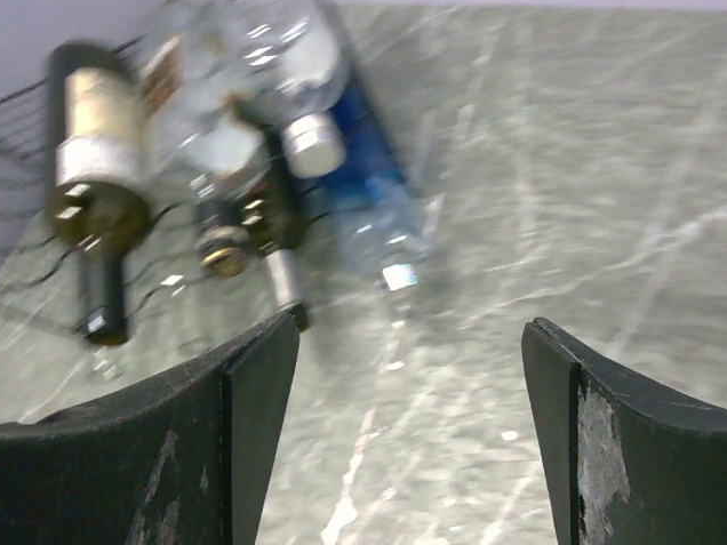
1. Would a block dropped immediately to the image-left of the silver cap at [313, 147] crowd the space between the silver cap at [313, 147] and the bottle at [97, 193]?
yes
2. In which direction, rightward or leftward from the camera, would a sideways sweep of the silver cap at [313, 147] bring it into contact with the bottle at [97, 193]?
leftward
